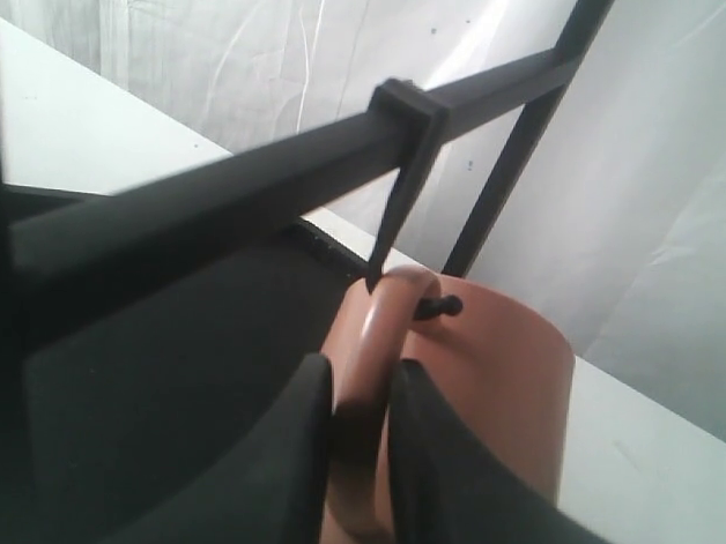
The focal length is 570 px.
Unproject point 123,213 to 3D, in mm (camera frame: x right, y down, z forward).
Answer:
(-28, -7, 68)

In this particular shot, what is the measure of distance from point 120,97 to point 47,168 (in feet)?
0.633

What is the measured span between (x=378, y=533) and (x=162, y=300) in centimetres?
16.9

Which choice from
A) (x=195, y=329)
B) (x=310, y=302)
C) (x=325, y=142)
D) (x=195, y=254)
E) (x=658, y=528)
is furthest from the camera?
(x=658, y=528)

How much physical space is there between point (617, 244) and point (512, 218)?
4.52 inches

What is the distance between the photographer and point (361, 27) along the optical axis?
656 millimetres

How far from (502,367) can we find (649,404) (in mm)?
500

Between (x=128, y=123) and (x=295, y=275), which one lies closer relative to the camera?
(x=295, y=275)

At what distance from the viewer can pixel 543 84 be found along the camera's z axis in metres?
0.169

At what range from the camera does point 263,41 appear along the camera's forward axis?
0.735 m

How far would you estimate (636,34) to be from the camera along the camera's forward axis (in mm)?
519

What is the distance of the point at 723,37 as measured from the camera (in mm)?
489

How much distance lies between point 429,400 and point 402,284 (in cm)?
4.1

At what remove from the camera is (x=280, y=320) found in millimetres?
277

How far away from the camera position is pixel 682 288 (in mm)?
609

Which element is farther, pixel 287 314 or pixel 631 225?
pixel 631 225

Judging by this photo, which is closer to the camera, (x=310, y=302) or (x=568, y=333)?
(x=310, y=302)

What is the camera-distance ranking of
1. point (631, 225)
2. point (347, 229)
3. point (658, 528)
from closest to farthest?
point (658, 528)
point (631, 225)
point (347, 229)

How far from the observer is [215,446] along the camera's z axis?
0.217 m

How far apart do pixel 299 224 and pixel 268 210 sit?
25.2 cm

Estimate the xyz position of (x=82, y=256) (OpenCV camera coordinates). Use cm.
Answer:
(-3.0, -0.2, 6.1)

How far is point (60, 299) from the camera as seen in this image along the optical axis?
0.060 metres

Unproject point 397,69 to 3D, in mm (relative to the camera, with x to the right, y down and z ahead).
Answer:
(40, -236, 657)
